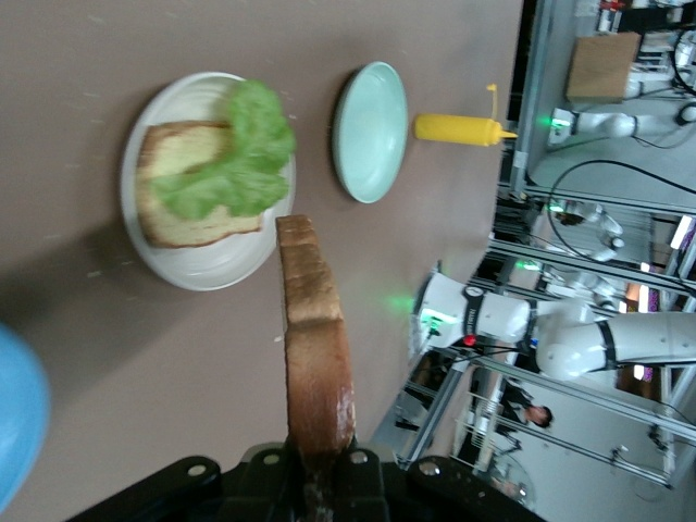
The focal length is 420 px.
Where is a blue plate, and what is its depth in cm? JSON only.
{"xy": [371, 125], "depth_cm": 64.3}
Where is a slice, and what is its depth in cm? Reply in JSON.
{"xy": [179, 146], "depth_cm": 34.3}
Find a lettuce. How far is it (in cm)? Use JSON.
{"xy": [245, 182], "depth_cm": 39.5}
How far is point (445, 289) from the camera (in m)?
1.09
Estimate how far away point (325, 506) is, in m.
0.12
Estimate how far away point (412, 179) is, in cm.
86.0
